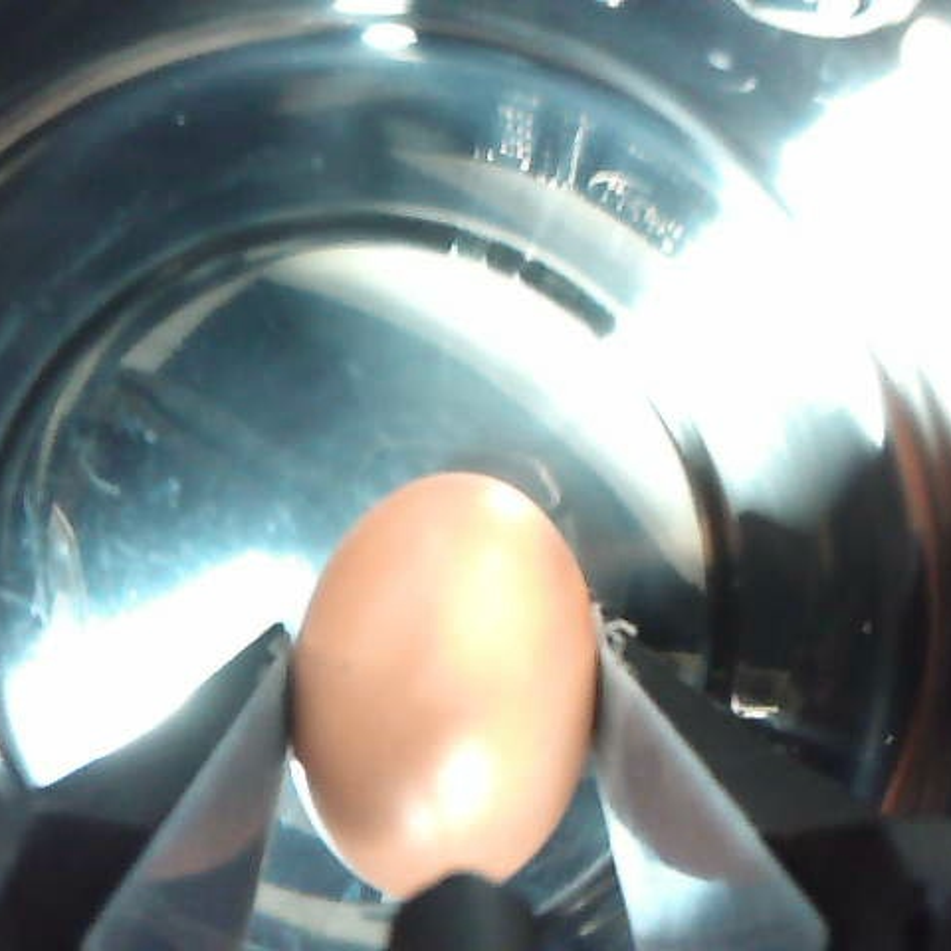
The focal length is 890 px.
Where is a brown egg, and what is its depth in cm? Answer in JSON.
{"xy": [444, 664], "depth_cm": 11.1}
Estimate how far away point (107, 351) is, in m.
0.166
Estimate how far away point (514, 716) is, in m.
0.112
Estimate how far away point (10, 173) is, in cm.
13.9
